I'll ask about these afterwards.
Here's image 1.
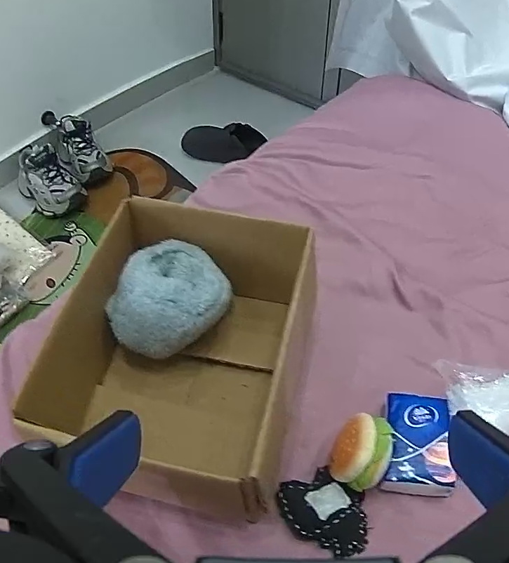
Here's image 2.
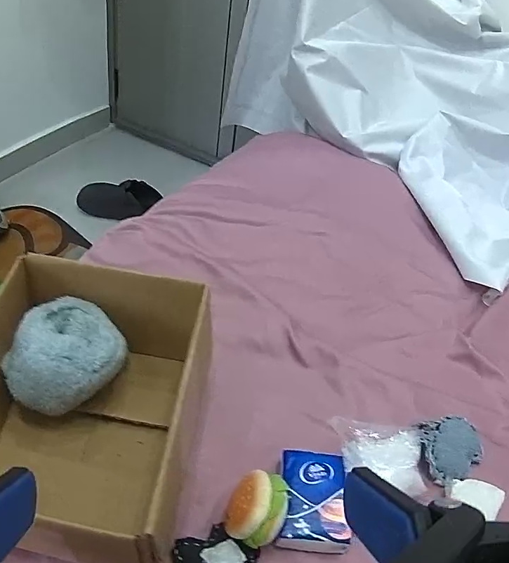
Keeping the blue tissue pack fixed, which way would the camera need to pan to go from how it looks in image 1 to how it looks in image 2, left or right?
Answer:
right
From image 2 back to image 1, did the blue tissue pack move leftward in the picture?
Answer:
no
